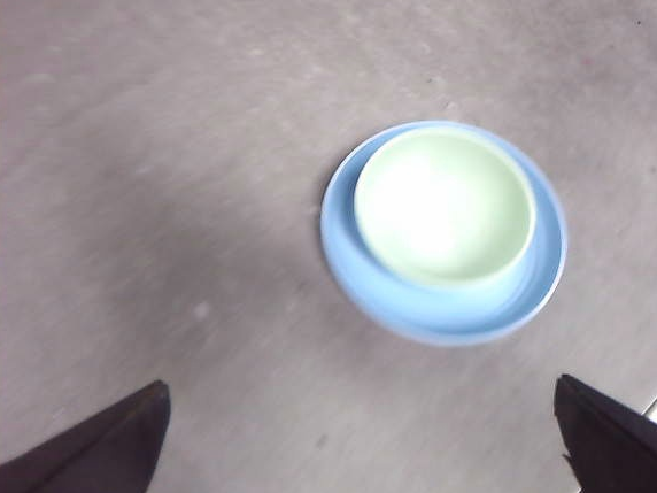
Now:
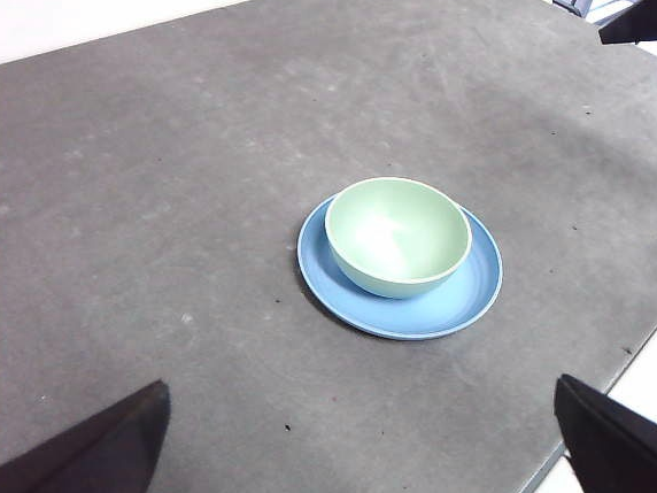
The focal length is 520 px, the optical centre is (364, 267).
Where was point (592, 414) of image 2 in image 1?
on the gripper
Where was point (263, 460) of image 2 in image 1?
[296, 484]
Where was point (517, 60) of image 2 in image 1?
out of view
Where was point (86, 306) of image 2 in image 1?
[84, 299]
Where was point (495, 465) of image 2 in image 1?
[540, 484]
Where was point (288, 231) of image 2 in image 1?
[310, 186]
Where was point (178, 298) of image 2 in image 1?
[187, 285]
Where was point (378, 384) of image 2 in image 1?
[416, 391]
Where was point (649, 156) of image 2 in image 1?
out of view
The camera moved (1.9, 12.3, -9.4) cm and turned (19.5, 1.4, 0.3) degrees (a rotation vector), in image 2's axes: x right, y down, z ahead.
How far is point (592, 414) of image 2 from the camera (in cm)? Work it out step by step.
In image 1: it moves with the camera, so can't triangulate
Depth by eye ≈ 10.2 cm
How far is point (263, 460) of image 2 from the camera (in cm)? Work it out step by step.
In image 1: (296, 484)
Lens distortion: small
Without the rotation = (296, 484) rotated by (-19.5, -1.4, -0.3) degrees = (267, 740)
Shift in y = 740 - 460 = 280 px
Pixels from centre = 740 - 267 = 473 px
Depth = (focal length × move down - pixels from centre × move ahead) / shift = (520 × 12.3 - 473 × (-9.4)) / 280 = (6396 - (-4446.2)) / 280 = 10842.2 / 280 = 38.7 cm
